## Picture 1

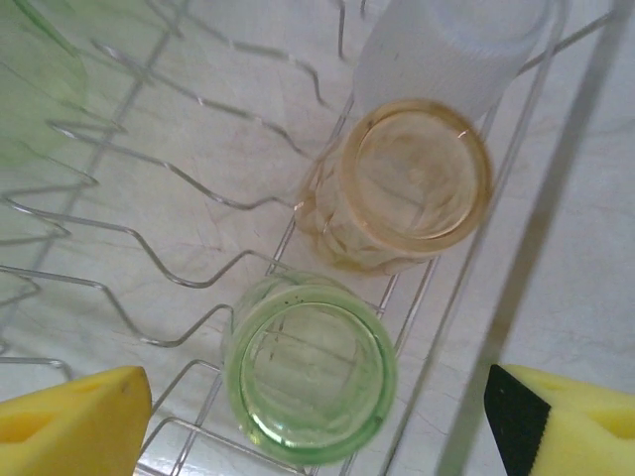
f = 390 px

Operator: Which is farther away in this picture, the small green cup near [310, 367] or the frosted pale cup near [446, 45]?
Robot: The small green cup, it's more distant.
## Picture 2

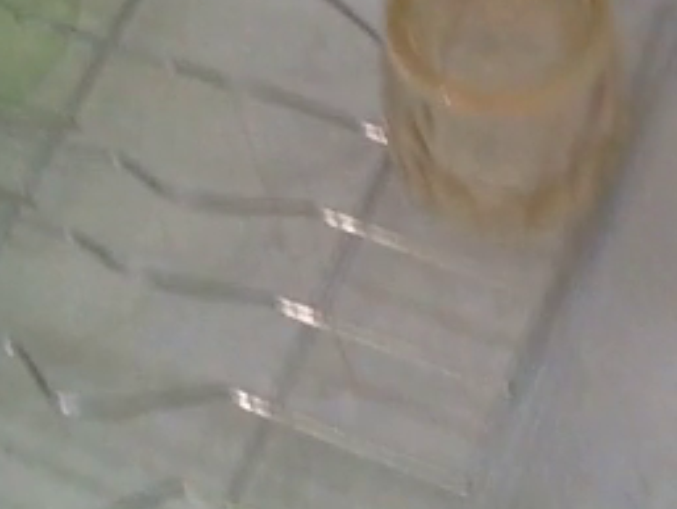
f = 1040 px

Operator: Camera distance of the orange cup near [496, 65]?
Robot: 9.5 inches.
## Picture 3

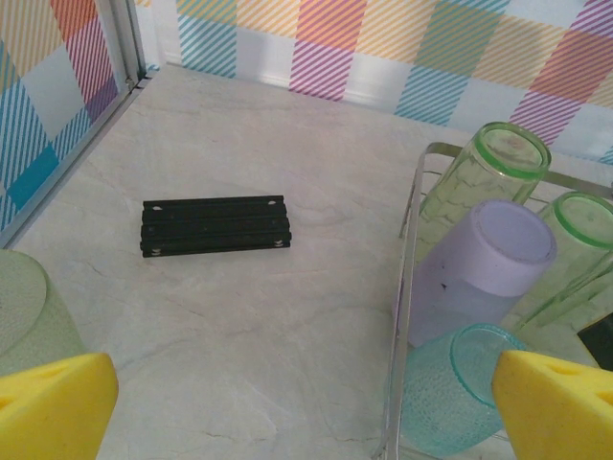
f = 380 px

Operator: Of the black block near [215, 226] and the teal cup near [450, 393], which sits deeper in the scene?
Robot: It's the black block.
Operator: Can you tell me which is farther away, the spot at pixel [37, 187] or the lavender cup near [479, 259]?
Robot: Looks like the spot at pixel [37, 187].
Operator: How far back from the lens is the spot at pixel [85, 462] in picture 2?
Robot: Looks like 13.6 inches.
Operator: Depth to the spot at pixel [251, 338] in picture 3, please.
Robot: It's 13.3 inches away.
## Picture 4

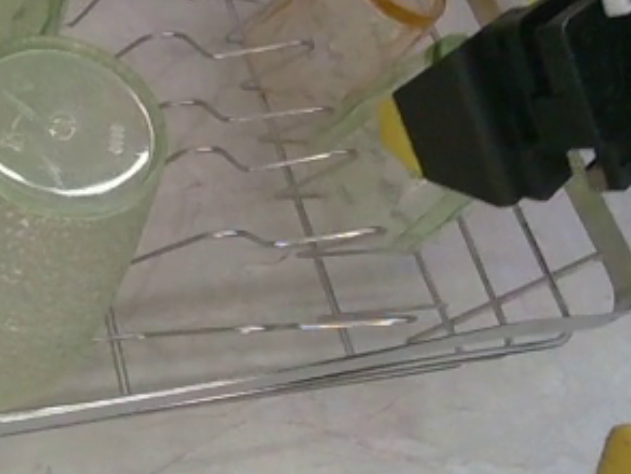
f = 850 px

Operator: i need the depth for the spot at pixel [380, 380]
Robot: The spot at pixel [380, 380] sits about 16.3 inches away.
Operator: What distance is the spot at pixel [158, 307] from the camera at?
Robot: The camera is 14.3 inches from the spot at pixel [158, 307].
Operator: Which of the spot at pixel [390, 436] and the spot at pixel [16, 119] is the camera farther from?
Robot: That's the spot at pixel [390, 436].
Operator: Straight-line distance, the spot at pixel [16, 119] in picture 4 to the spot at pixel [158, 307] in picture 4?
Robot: 6.7 inches
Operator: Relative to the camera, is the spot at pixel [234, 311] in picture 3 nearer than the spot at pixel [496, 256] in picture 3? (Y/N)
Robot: N.
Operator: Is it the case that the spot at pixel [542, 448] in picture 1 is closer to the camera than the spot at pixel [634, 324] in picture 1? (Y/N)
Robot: Y.
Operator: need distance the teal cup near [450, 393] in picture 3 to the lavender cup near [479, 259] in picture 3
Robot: roughly 3.3 inches
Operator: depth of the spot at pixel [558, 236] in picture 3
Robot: 12.3 inches or so.
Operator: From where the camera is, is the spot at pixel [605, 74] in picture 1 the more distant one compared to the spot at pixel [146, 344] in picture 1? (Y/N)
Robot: Y.
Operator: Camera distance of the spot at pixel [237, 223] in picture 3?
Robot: The spot at pixel [237, 223] in picture 3 sits about 15.4 inches away.
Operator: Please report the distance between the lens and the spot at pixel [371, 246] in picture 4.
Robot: 17.7 inches.
